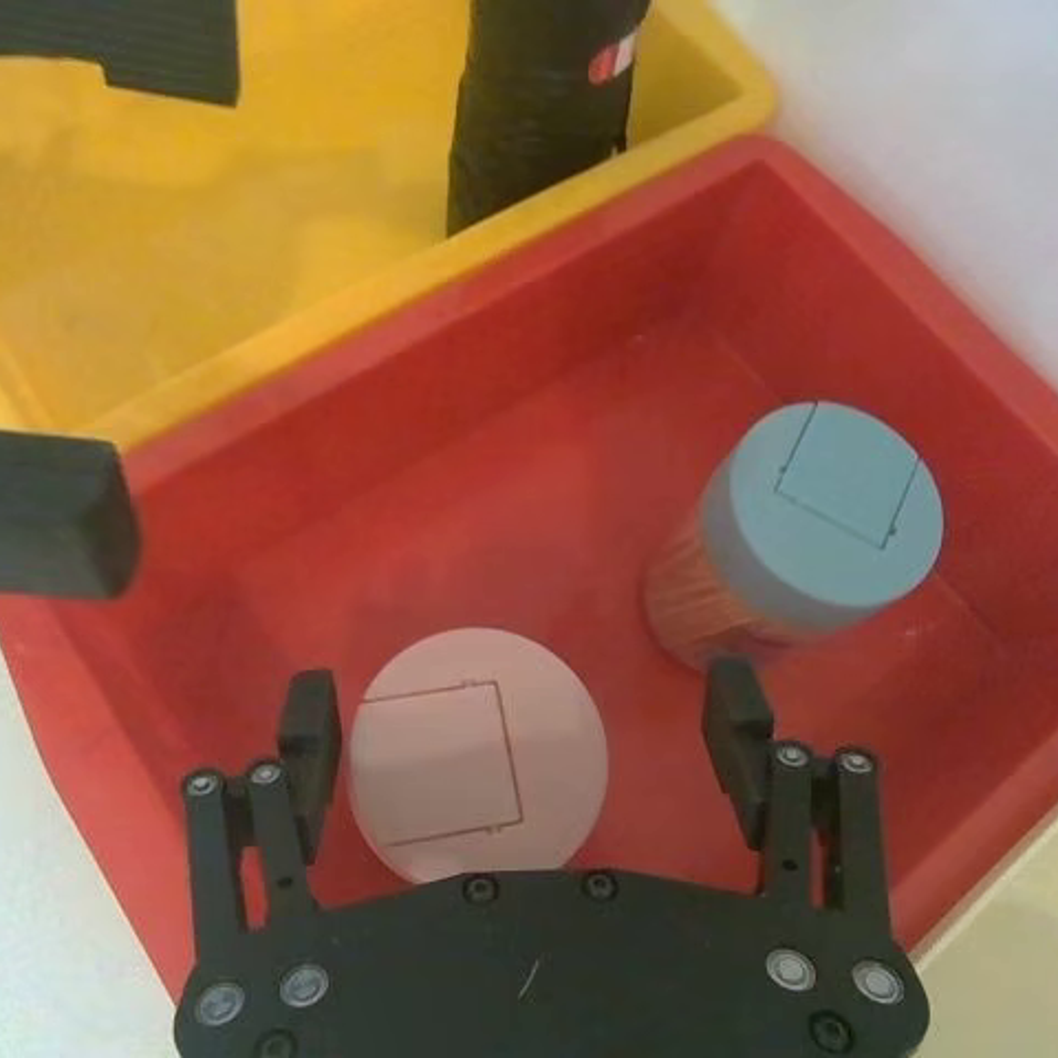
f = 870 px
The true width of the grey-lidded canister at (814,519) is 0.046 m.
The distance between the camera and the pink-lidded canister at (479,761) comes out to 0.161 m.
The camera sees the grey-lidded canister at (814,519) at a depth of 0.186 m.
